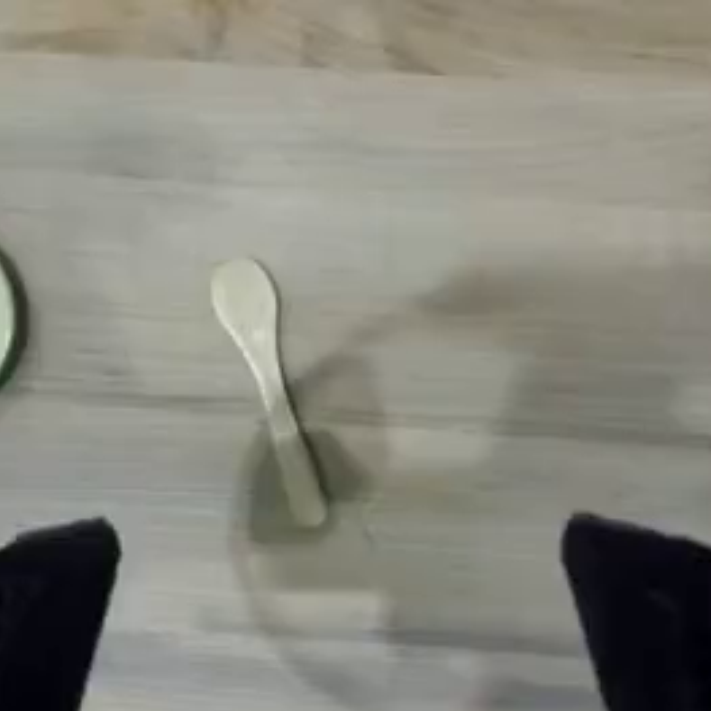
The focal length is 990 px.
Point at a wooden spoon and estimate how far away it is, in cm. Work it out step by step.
Location: (268, 387)
Endpoints: (235, 259), (297, 523)
Size in pixels = sqrt((297 - 235)^2 + (523 - 259)^2) = 271 px
Actual size: about 10.8 cm
Distance = focal length * actual size / size in pixels = 990 * 10.8 / 271 = 39.5 cm
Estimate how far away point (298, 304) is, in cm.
39.3
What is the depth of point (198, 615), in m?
0.41
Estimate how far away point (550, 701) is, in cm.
40.6
